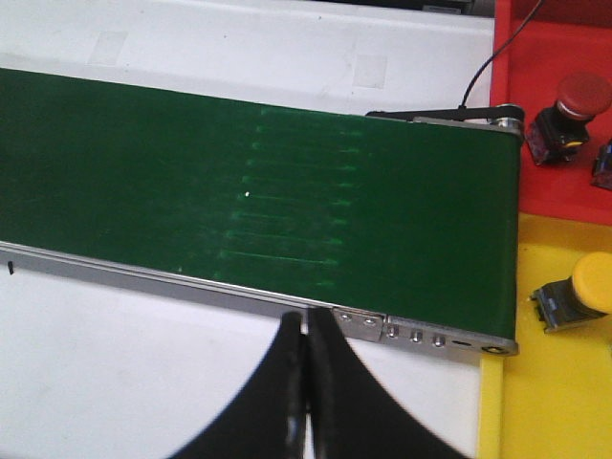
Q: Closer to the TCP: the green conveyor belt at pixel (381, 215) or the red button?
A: green conveyor belt
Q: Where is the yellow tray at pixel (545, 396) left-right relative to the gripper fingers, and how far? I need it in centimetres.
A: right by 16.4
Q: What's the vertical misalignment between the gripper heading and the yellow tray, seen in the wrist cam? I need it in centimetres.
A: down by 16.0
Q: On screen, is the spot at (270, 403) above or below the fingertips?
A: below
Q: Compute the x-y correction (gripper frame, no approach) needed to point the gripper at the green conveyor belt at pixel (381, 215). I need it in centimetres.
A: right by 4.9, then down by 4.0
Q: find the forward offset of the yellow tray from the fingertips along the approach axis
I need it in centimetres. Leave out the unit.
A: 16.9
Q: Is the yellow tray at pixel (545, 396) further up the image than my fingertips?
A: no
